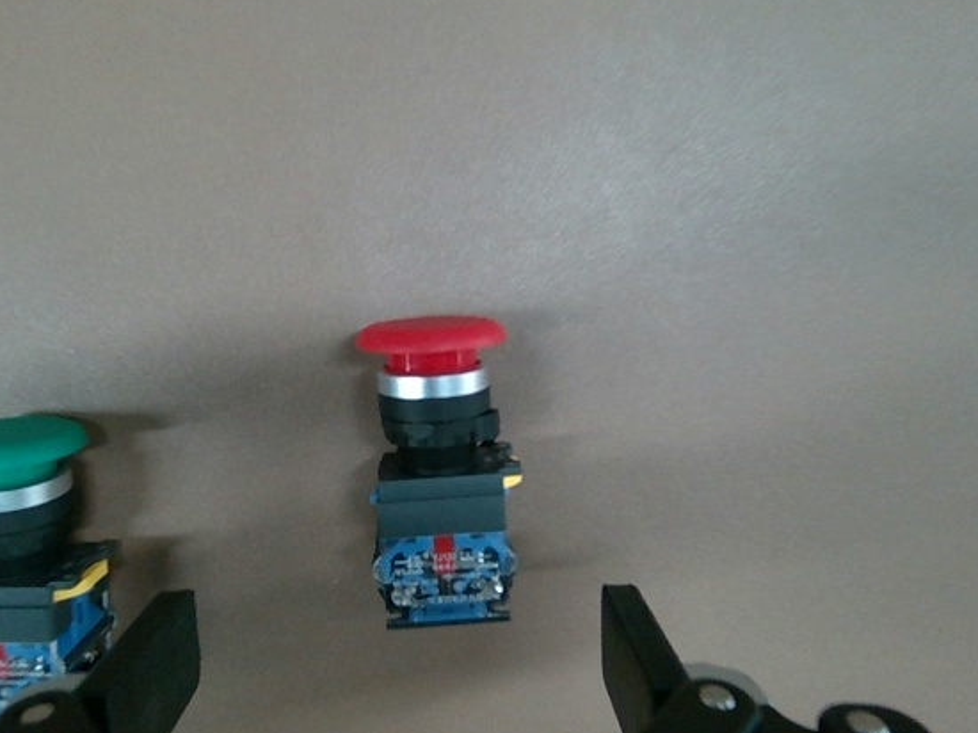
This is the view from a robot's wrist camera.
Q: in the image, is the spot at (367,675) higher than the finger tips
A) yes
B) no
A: B
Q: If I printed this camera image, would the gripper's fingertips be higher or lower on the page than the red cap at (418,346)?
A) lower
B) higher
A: A
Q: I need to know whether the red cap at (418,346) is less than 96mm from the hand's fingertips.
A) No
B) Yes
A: B
